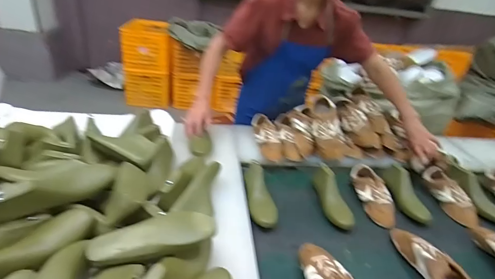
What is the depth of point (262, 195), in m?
0.91
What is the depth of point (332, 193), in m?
0.94
